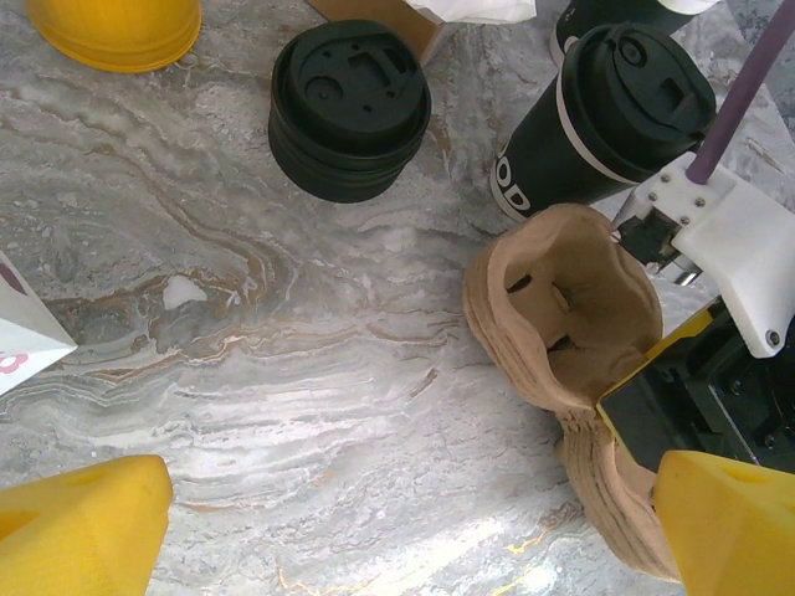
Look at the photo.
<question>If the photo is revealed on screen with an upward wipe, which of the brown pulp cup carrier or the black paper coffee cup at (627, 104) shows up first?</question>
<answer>The brown pulp cup carrier</answer>
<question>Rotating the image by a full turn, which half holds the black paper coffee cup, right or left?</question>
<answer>Right</answer>
